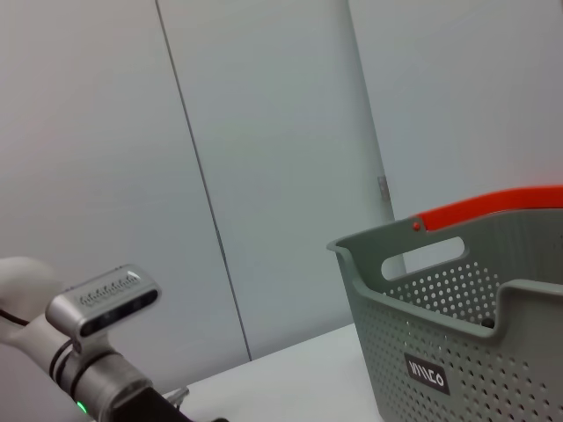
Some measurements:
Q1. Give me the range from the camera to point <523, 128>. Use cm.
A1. 63 centimeters

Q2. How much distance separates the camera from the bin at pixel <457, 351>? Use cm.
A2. 37 centimeters

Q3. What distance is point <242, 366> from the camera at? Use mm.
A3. 820 millimeters

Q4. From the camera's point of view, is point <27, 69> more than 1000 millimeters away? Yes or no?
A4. no

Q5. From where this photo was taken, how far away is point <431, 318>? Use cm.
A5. 38 centimeters

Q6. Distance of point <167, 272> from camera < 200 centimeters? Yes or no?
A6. yes

